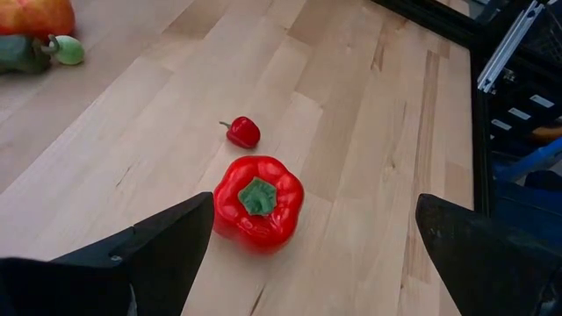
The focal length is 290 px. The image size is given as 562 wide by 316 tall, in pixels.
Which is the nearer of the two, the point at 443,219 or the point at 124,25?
the point at 443,219

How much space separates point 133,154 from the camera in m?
0.284

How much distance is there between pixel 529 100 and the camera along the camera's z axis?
577 millimetres

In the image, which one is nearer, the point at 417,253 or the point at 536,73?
the point at 417,253

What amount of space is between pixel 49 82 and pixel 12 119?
52 mm

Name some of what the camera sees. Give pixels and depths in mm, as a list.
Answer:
- red pepper [259, 199]: 214 mm

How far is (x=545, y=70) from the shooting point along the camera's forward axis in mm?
549

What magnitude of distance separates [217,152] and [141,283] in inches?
9.63

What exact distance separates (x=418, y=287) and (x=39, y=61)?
17.98 inches

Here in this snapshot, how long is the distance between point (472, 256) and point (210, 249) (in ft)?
0.744

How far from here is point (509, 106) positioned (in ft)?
1.971

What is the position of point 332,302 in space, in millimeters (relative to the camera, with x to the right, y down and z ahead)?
(46, 134, 269)

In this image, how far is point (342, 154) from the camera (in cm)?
35.3

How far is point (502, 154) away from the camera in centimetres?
93.3

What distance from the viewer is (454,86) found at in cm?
48.2

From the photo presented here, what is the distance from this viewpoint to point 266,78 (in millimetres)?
377

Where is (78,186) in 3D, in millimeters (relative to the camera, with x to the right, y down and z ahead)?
(-187, 23, 257)

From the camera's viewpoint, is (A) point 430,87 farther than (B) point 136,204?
Yes
